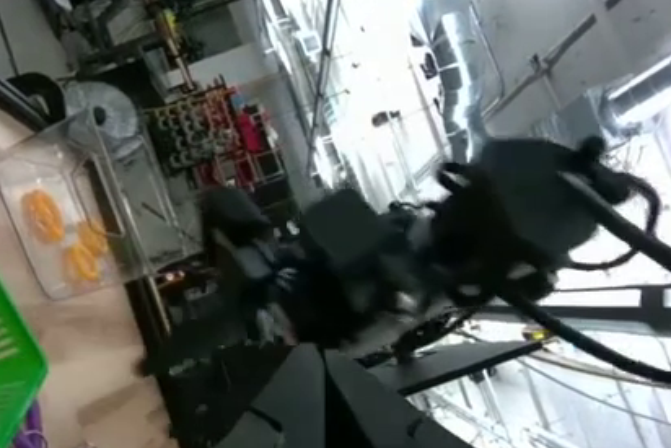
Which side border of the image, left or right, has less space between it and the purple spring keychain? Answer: left
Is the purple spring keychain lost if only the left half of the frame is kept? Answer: no
